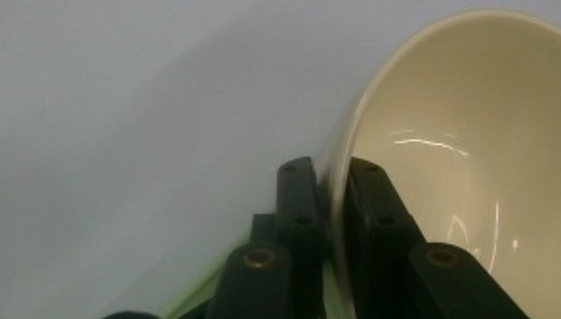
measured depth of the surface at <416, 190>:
16.2 cm
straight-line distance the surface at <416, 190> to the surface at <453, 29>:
7.1 cm
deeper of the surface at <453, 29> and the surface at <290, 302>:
the surface at <453, 29>
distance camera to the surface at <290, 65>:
17.1 cm
